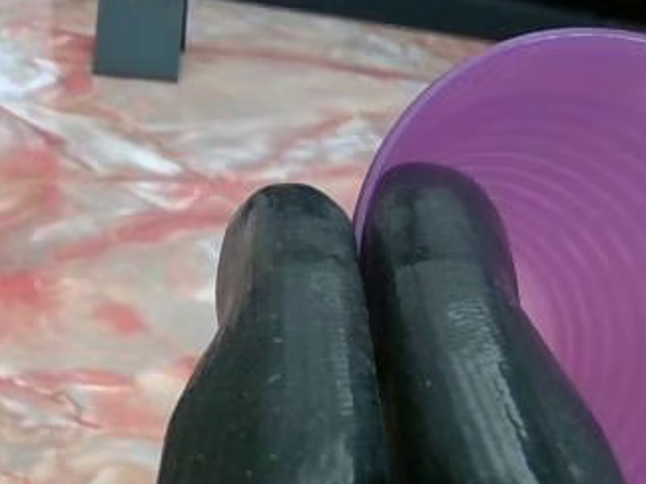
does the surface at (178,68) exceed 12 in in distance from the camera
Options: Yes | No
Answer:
Yes
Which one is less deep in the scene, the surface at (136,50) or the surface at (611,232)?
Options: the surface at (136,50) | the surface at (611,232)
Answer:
the surface at (611,232)
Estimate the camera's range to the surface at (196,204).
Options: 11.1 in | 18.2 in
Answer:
18.2 in
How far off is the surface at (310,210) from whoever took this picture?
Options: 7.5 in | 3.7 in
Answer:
3.7 in
